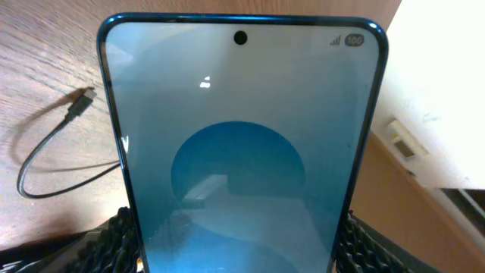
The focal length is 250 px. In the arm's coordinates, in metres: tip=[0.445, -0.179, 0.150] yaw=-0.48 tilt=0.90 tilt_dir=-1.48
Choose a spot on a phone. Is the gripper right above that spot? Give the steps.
Phone: pixel (241, 91)
Spot straight below the gripper: (240, 223)
Offset right in the image ≈ 0.020 m
Offset up in the image ≈ 0.038 m
Image right, in the arm's axes = (cos(yaw), sin(yaw)) = (cos(-0.48), sin(-0.48)) = (0.887, -0.462)
Image up, in the arm's axes = (-sin(yaw), cos(yaw)) = (0.462, 0.887)
Move = offset right × image right + offset up × image up = 0.020 × (0.887, -0.462) + 0.038 × (0.462, 0.887) = (0.035, 0.024) m
Goal = tip + move = (0.445, -0.179) + (0.035, 0.024) = (0.480, -0.155) m
Distance to move = √(0.035² + 0.024²) = 0.042 m
Lined up (within 0.02 m)? 0.042 ≥ 0.02, so no
